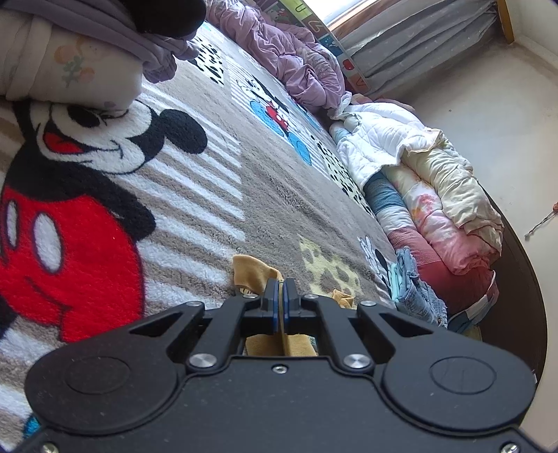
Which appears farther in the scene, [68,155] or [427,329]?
[68,155]

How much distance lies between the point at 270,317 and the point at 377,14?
6.020 feet

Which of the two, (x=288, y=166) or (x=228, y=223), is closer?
(x=228, y=223)

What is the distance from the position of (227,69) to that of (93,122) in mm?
473

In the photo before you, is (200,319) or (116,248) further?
(116,248)

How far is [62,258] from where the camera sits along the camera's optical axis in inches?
3.35

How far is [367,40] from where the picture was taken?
1277 mm

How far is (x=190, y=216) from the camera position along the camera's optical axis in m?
0.171

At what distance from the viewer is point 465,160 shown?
0.888 m

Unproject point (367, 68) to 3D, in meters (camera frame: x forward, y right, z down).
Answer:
(1.436, 0.582, -1.042)

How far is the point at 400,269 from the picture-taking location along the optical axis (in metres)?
0.549

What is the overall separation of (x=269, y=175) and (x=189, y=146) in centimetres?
12.3

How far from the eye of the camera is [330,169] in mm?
673

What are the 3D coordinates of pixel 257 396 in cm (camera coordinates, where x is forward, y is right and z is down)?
(5.0, -0.5, 3.9)

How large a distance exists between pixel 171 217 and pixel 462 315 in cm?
92.7

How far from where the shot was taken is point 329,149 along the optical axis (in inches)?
36.40

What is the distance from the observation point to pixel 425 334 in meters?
0.071

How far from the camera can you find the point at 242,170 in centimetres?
27.2

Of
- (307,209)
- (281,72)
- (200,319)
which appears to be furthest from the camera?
(281,72)

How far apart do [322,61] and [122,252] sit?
1.399 m

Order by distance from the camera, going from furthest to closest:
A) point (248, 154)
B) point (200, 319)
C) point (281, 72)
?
point (281, 72) → point (248, 154) → point (200, 319)

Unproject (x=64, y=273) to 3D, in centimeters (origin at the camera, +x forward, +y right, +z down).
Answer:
(8.3, -9.4, 2.2)

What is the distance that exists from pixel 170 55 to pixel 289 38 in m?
1.246
